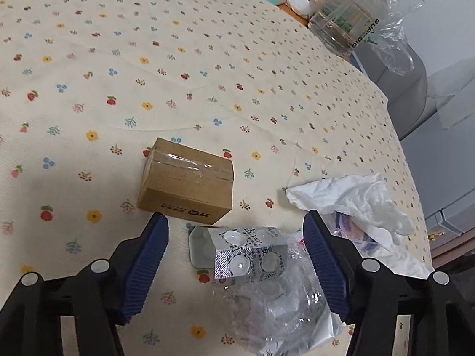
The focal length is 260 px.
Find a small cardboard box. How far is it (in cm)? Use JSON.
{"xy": [186, 182], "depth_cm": 12.7}
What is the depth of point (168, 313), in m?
0.108
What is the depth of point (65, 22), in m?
0.176
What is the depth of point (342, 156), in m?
0.274
